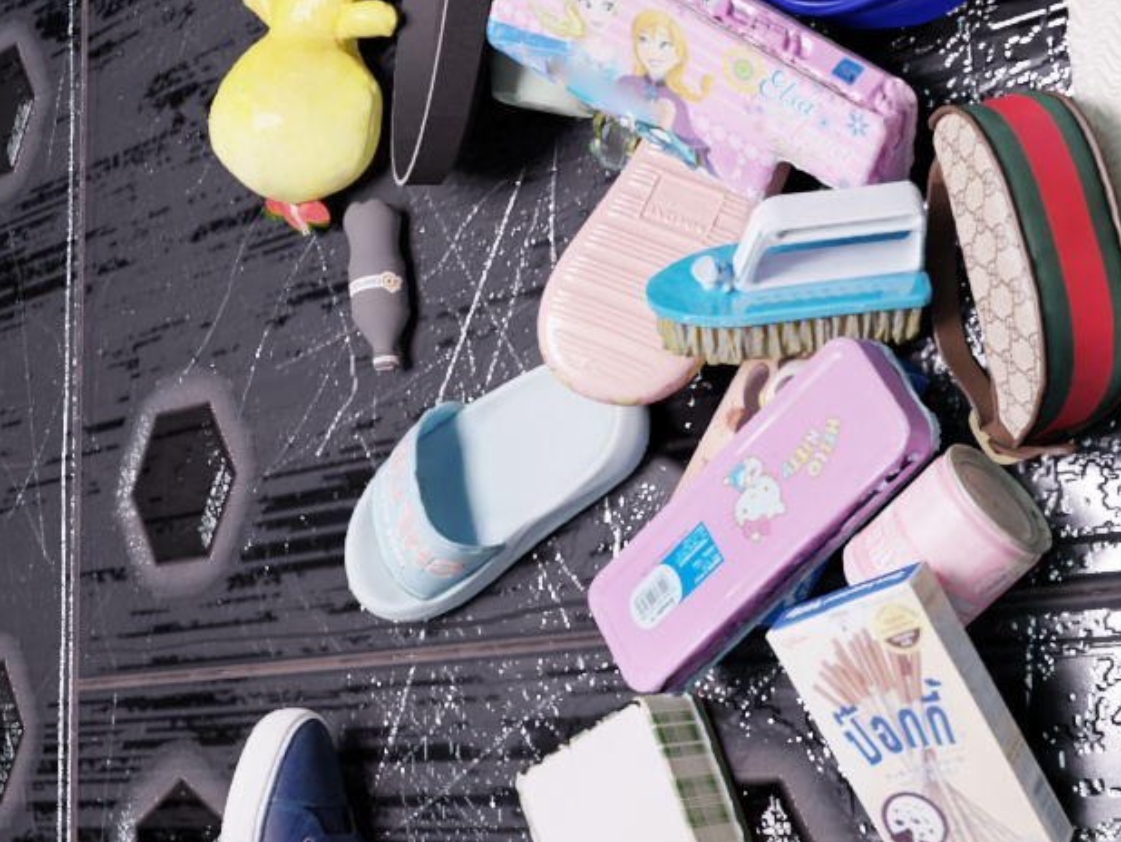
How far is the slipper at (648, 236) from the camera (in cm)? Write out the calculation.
Edge pixels: (706, 174), (584, 395)
Physical size across the view ≈ 13.5 cm
Size in pixels = √((706 − 584)² + (395 − 174)²) = 252 px
Focal length ≈ 1660 px
Distance = focal length × physical size / size in pixels = 1660 × 13.5 / 252 = 88.9 cm
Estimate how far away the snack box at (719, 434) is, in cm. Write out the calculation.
Edge pixels: (932, 418), (764, 620)
Physical size across the view ≈ 13.5 cm
Size in pixels = √((932 − 764)² + (620 − 418)²) = 263 px
Distance = focal length × physical size / size in pixels = 1660 × 13.5 / 263 = 85.2 cm
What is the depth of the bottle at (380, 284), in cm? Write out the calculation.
Edge pixels: (371, 198), (385, 371)
Physical size across the view ≈ 11.1 cm
Size in pixels = √((385 − 371)² + (371 − 198)²) = 174 px
Distance = focal length × physical size / size in pixels = 1660 × 11.1 / 174 = 105.9 cm
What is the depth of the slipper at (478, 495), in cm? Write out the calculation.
Edge pixels: (371, 613), (639, 406)
Physical size across the view ≈ 19.7 cm
Size in pixels = √((639 − 371)² + (613 − 406)²) = 339 px
Distance = focal length × physical size / size in pixels = 1660 × 19.7 / 339 = 96.5 cm
